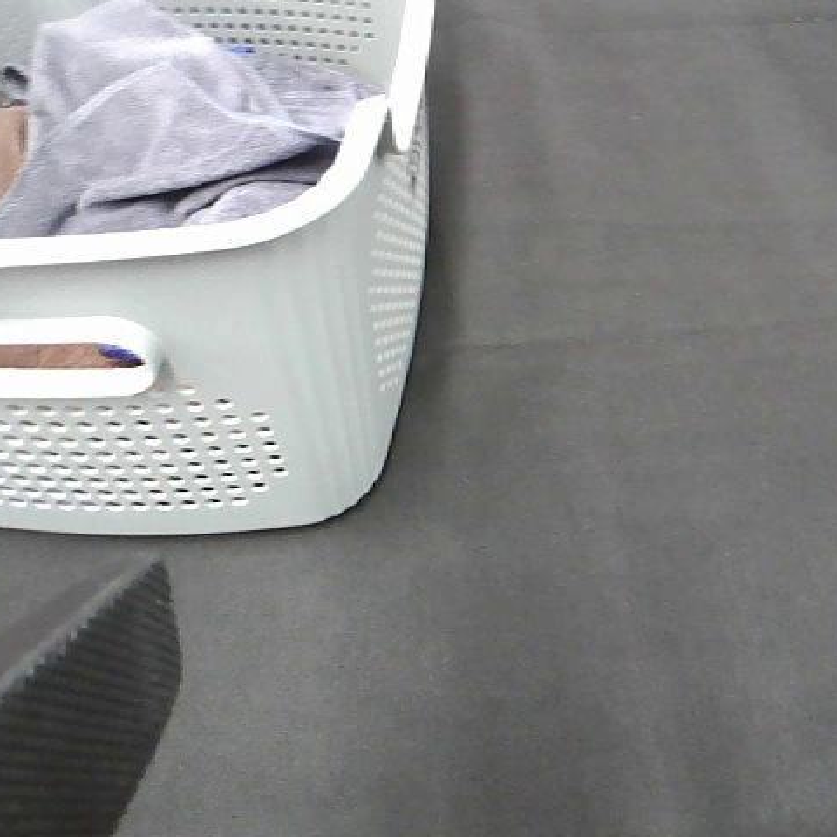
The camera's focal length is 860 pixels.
lateral offset of the grey perforated basket located at (286,349) from the gripper fingers? No need to be exact. Don't use digits.

Left seventy-three millimetres

Would the towel located at (154,122) remain out ahead of the end effector after it moves 100 millimetres forward?

Yes

need to line the fingers up with the towel located at (154,122), which way, left or right?

Left

Give the vertical distance between the gripper's pointing direction and the towel located at (154,122) in the hand-mounted camera view. No need to be exact. Don't use digits.

Up thirty-nine millimetres

